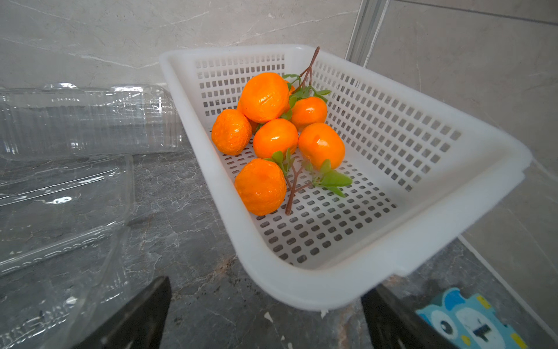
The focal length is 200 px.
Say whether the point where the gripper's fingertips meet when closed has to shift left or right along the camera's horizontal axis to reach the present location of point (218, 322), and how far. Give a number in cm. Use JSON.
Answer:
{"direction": "left", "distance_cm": 3.9}

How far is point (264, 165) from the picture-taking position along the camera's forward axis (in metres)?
0.200

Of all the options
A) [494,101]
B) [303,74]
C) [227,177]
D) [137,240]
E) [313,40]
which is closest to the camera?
[227,177]

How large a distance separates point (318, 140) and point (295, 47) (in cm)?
20.0

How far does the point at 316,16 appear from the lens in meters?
0.361

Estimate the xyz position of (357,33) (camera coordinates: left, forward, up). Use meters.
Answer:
(-0.180, 0.393, 0.267)

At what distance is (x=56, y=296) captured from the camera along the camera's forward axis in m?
0.155

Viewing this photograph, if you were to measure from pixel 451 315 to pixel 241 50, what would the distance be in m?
0.372

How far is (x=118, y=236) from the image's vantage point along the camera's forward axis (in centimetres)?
19.3

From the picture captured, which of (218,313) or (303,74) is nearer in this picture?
(218,313)

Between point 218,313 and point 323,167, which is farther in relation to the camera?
point 323,167

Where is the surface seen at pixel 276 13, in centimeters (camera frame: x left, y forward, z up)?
(-1.4, 34.6, 26.7)

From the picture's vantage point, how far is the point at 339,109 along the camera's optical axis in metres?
0.321

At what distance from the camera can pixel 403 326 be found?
71 mm

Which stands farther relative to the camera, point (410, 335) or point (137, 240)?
point (137, 240)

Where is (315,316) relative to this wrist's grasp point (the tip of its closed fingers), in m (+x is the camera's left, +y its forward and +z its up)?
(-0.038, 0.066, -0.058)

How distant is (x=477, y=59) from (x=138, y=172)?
0.461m

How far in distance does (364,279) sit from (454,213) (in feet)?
0.247

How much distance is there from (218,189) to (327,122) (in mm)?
282

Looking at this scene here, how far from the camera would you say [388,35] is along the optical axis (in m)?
0.377

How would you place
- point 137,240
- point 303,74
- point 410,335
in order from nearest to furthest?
point 410,335 < point 137,240 < point 303,74

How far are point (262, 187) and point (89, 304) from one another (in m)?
0.163

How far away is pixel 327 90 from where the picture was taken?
32.5 cm

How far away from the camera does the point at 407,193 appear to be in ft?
0.799

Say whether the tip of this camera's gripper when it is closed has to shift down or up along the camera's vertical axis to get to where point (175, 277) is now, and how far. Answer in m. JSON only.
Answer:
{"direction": "down", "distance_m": 0.034}

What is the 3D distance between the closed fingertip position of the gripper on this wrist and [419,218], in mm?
88

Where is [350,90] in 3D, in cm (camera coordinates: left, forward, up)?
(-12.4, 29.4, 11.9)
